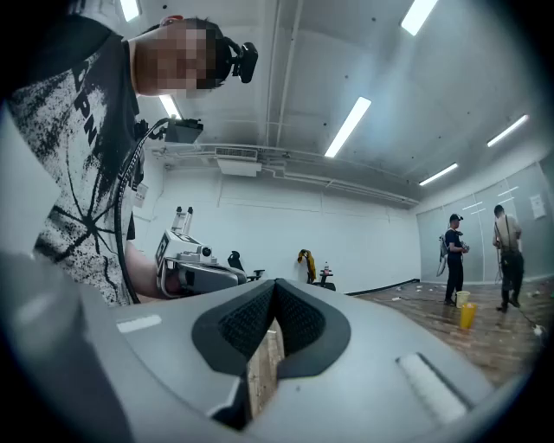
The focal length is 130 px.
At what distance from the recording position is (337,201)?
358.5 cm

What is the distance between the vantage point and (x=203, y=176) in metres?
3.60

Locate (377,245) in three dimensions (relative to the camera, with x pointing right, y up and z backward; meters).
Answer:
(2.994, -0.837, -3.310)

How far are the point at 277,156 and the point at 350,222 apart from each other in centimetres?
270.9

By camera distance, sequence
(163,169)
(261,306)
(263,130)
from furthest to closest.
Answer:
1. (163,169)
2. (263,130)
3. (261,306)

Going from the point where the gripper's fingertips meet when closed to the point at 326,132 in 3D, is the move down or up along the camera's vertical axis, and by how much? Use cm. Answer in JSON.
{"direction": "up", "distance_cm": 194.1}

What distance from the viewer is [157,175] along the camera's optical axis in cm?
321.7

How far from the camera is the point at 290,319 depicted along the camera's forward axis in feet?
0.27

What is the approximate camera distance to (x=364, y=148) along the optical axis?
2.66 metres

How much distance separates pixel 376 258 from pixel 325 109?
13.168 ft

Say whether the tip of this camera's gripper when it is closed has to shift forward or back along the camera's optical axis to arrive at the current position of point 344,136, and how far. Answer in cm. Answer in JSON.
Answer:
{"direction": "forward", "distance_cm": 171.9}

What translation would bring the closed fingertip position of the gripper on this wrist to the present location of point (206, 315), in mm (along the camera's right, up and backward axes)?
(-30, 1, 52)

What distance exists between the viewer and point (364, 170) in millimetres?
3381

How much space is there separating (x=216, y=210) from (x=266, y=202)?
4.444 feet

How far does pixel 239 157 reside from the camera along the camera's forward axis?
3.09 metres

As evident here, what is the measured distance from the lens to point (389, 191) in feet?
11.10

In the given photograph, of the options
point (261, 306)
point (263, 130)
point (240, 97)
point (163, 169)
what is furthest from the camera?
point (163, 169)

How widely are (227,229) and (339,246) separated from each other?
297.4 cm

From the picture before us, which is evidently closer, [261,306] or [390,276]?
[261,306]

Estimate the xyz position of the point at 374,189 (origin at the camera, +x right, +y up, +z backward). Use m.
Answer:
(2.900, 0.823, -3.361)

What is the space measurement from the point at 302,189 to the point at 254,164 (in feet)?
4.86

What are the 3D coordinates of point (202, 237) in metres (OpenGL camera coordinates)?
(-1.953, -0.523, -3.094)

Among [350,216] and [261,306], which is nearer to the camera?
[261,306]

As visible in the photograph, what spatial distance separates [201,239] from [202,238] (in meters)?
0.05

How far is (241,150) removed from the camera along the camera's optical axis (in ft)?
9.78

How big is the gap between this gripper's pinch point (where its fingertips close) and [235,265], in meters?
3.14
